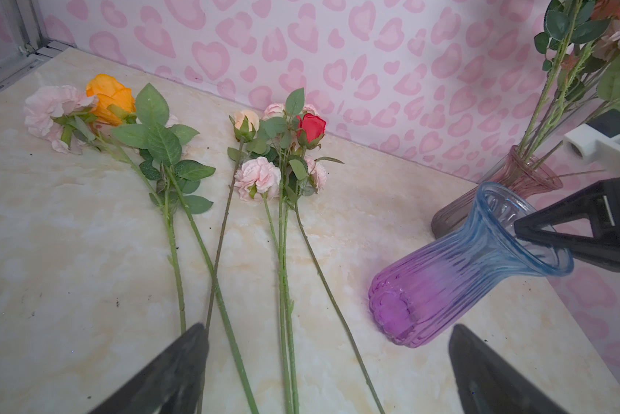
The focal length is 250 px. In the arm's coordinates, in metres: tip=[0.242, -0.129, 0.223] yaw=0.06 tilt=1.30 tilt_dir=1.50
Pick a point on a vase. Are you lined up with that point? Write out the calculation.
Vase: pixel (424, 291)
Where the gripper would land, going straight down: below the image
Error right in the image: about 0.181 m
Error up in the image: about 0.103 m
Image right, in the arm's axes = (cos(yaw), sin(yaw)) = (cos(0.06), sin(0.06)) = (0.998, 0.060)
Image up, in the arm's axes = (-sin(yaw), cos(yaw)) = (-0.060, 0.998)
Move = error right * image right + error up * image up = 0.181 * (0.998, 0.060) + 0.103 * (-0.060, 0.998) = (0.174, 0.114) m
Target = tip + move = (0.242, -0.129) + (0.174, 0.114) = (0.416, -0.015) m
Distance to move = sqrt(0.174^2 + 0.114^2) = 0.208 m
Lined up (within 0.02 m)? 0.208 >= 0.02, so no
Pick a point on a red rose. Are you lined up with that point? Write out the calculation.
Red rose: pixel (311, 123)
Where the gripper would land, going straight down: below the image
Error right in the image: about 0.029 m
Error up in the image: about 0.371 m
Image right, in the arm's axes = (cos(yaw), sin(yaw)) = (cos(0.06), sin(0.06)) = (0.998, 0.060)
Image up, in the arm's axes = (-sin(yaw), cos(yaw)) = (-0.060, 0.998)
Move = error right * image right + error up * image up = 0.029 * (0.998, 0.060) + 0.371 * (-0.060, 0.998) = (0.007, 0.372) m
Target = tip + move = (0.242, -0.129) + (0.007, 0.372) = (0.249, 0.243) m
Distance to move = sqrt(0.007^2 + 0.372^2) = 0.372 m
Lined up (within 0.02 m)? 0.372 >= 0.02, so no
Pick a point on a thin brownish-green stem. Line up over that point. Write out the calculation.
Thin brownish-green stem: pixel (319, 270)
Where the gripper would land, going straight down: below the image
Error right in the image: about 0.088 m
Error up in the image: about 0.162 m
Image right, in the arm's axes = (cos(yaw), sin(yaw)) = (cos(0.06), sin(0.06)) = (0.998, 0.060)
Image up, in the arm's axes = (-sin(yaw), cos(yaw)) = (-0.060, 0.998)
Move = error right * image right + error up * image up = 0.088 * (0.998, 0.060) + 0.162 * (-0.060, 0.998) = (0.078, 0.167) m
Target = tip + move = (0.242, -0.129) + (0.078, 0.167) = (0.320, 0.038) m
Distance to move = sqrt(0.078^2 + 0.167^2) = 0.184 m
Lined up already (within 0.02 m)? 0.184 >= 0.02, so no
